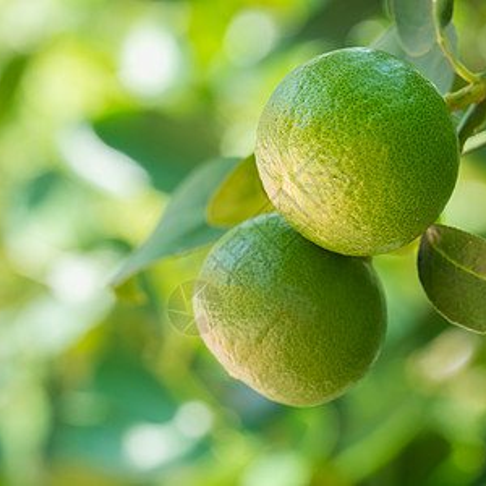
> Need depth of the unripe citrus fruit @ (357, 151) from the camera.
A. 20.3 in
B. 11.1 in
C. 37.1 in
B.
> Need depth of the pair of limes @ (326, 224) from the camera.
A. 24.2 in
B. 11.4 in
C. 16.6 in
B.
> Tell me the distance from the viewpoint to the point at (248, 326).
A. 21.6 in
B. 38.7 in
C. 12.1 in
D. 69.2 in
C.
> At what distance from the camera does the point at (285, 300) appear?
A. 12.0 in
B. 20.9 in
C. 6.9 in
A.
